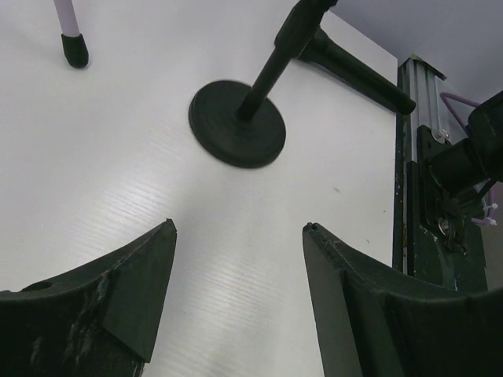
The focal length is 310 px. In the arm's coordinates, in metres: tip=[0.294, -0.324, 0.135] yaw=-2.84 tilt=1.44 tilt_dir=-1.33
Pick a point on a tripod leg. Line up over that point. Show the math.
Tripod leg: pixel (74, 43)
Spot straight below the gripper: (186, 288)
Offset right in the picture ≈ -0.130 m
Offset up in the picture ≈ 0.192 m
Picture right, in the arm's axes = (cos(yaw), sin(yaw)) = (cos(-2.84), sin(-2.84)) = (-0.955, -0.297)
Picture up, in the arm's axes = (-sin(yaw), cos(yaw)) = (0.297, -0.955)
Move = offset right · picture right + offset up · picture up = -0.130 · (-0.955, -0.297) + 0.192 · (0.297, -0.955) = (0.181, -0.145) m
Target = tip + move = (0.294, -0.324) + (0.181, -0.145) = (0.475, -0.469) m
Distance to move = √(0.181² + (-0.145)²) = 0.232 m
Lined up already (within 0.02 m)? 0.232 ≥ 0.02, so no
